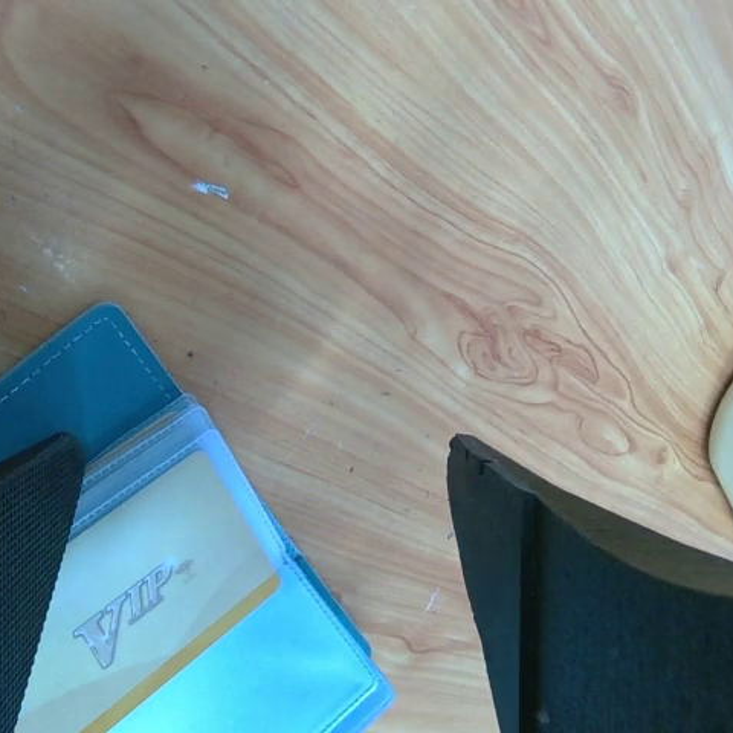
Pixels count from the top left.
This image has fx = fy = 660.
[request] Suppose a toy car drives from the yellow VIP credit card at pixel (x=167, y=576) straight to the photo's right side. Does it have to cross the middle of the photo? Answer in JSON.
[reply] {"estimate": "yes"}
[request] Which side of the image, right or left, is farther from the blue card holder at pixel (x=90, y=388)? Answer in JSON.
[reply] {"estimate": "right"}
[request] If the photo were mistakenly rotated 180 degrees and then flipped top-to-bottom, which side of centre would the blue card holder at pixel (x=90, y=388) be on, left or right? Answer in JSON.
[reply] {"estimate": "right"}
[request] To reach the yellow VIP credit card at pixel (x=167, y=576) from the image centre, should the gripper move away from or towards the image's left edge? Answer in JSON.
[reply] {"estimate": "towards"}
